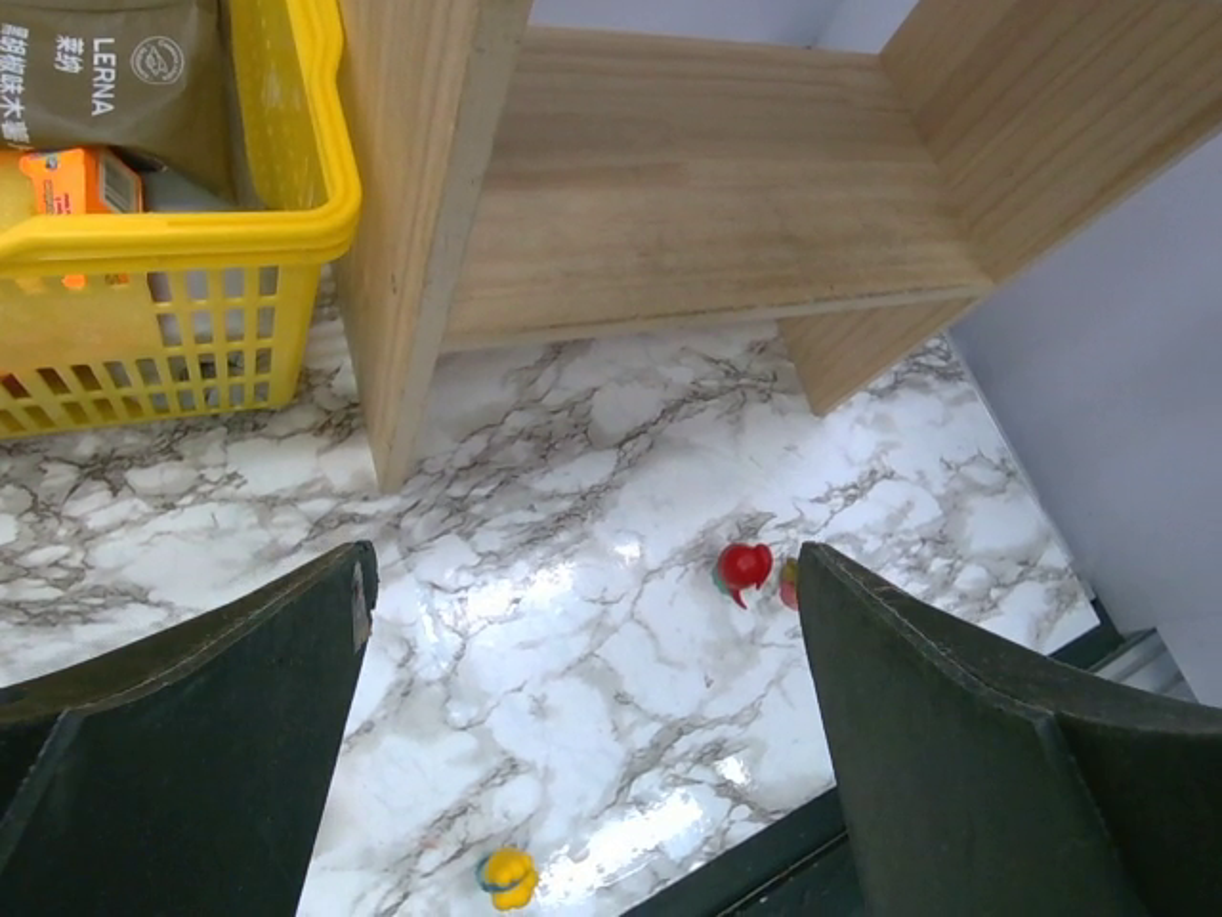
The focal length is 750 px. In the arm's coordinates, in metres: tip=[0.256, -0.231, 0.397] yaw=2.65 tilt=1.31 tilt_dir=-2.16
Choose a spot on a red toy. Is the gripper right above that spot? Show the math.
Red toy: at (745, 564)
Spot straight below the gripper: (398, 725)
Error right in the image ≈ 0.229 m
Error up in the image ≈ 0.116 m
Image right, in the arm's axes = (cos(yaw), sin(yaw)) = (cos(2.65), sin(2.65)) = (-0.882, 0.472)
Image up, in the arm's axes = (-sin(yaw), cos(yaw)) = (-0.472, -0.882)
Move = error right × image right + error up × image up = 0.229 × (-0.882, 0.472) + 0.116 × (-0.472, -0.882) = (-0.257, 0.006) m
Goal = tip + move = (0.256, -0.231) + (-0.257, 0.006) = (-0.001, -0.225) m
Length of the move = √((-0.257)² + 0.006²) = 0.257 m
Lined up (within 0.02 m)? 0.257 ≥ 0.02, so no
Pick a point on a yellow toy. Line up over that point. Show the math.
Yellow toy: at (506, 874)
Spot straight below the gripper: (398, 725)
Error right in the image ≈ 0.064 m
Error up in the image ≈ -0.082 m
Image right, in the arm's axes = (cos(yaw), sin(yaw)) = (cos(2.65), sin(2.65)) = (-0.882, 0.472)
Image up, in the arm's axes = (-sin(yaw), cos(yaw)) = (-0.472, -0.882)
Move = error right × image right + error up × image up = 0.064 × (-0.882, 0.472) + (-0.082) × (-0.472, -0.882) = (-0.018, 0.103) m
Goal = tip + move = (0.256, -0.231) + (-0.018, 0.103) = (0.238, -0.128) m
Length of the move = √((-0.018)² + 0.103²) = 0.105 m
Lined up to begin with (within 0.02 m)? 0.105 ≥ 0.02, so no
